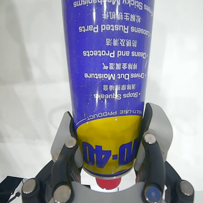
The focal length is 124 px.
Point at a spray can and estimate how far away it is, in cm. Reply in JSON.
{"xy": [109, 47], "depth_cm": 6.8}
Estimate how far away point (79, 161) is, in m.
0.09
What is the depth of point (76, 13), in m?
0.07
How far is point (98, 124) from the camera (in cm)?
8.5
